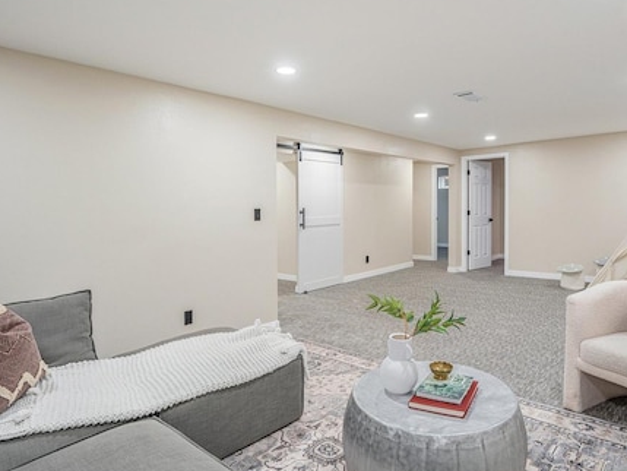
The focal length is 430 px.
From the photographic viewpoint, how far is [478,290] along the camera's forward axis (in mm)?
6083

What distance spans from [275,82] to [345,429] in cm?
274

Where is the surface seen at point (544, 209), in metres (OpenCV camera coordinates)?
(3.84, -0.43, 6.81)

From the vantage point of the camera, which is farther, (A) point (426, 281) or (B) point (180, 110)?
(A) point (426, 281)

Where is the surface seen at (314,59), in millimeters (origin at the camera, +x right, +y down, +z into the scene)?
(18, -1257, 3019)

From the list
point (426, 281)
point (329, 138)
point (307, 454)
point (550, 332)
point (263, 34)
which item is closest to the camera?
point (307, 454)

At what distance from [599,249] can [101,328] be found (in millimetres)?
6623

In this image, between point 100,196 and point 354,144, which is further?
point 354,144

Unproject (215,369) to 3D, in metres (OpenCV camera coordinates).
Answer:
(-0.49, 0.67, 2.24)

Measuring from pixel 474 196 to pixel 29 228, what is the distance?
22.6ft

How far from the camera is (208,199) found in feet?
13.0

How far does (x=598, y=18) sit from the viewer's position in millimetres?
2248

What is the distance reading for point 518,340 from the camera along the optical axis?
3838 millimetres

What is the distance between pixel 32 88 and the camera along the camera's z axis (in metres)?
3.02

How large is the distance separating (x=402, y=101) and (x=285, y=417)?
310 cm

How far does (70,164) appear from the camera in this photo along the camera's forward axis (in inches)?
125

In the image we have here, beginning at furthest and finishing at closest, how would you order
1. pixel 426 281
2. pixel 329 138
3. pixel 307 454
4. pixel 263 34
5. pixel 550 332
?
pixel 426 281 > pixel 329 138 > pixel 550 332 > pixel 263 34 > pixel 307 454

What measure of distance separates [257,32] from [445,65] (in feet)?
4.61

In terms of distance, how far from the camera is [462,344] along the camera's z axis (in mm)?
3749

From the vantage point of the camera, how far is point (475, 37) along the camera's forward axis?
2.56 metres

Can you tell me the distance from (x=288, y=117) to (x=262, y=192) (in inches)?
35.5

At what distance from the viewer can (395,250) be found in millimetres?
7962

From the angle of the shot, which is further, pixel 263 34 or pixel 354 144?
pixel 354 144
